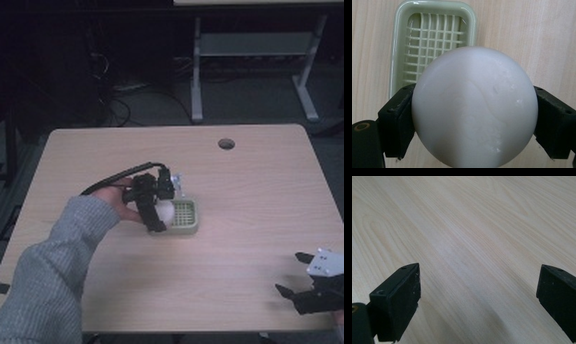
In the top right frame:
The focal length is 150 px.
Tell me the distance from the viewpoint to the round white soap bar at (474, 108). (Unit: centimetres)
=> 6.8 cm
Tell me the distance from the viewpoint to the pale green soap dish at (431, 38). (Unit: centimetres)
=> 16.7 cm
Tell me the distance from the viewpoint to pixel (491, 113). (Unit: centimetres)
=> 6.8 cm
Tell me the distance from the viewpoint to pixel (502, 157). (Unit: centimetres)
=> 7.1 cm
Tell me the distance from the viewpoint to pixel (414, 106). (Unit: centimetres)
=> 7.5 cm
